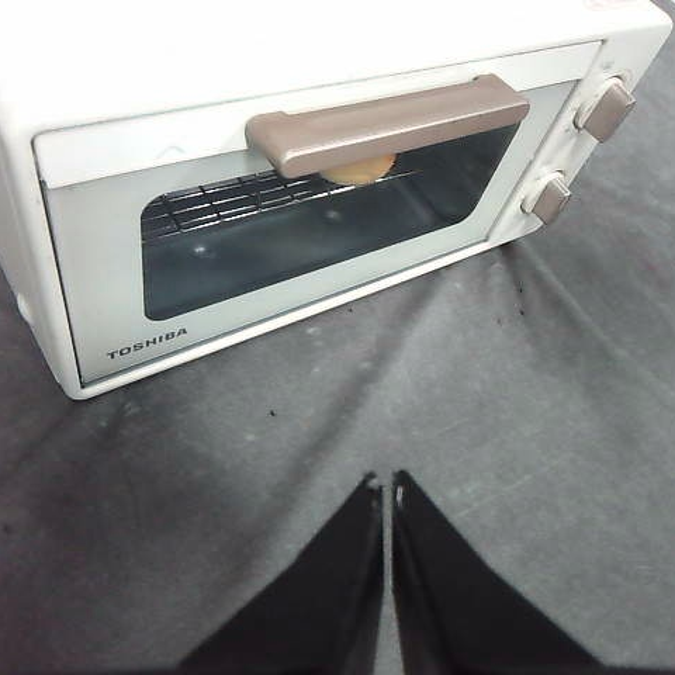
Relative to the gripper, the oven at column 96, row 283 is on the left.
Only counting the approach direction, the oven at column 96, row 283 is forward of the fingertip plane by 0.150 m.
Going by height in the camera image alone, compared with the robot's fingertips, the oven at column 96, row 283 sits higher.
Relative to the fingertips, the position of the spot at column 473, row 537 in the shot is lower.
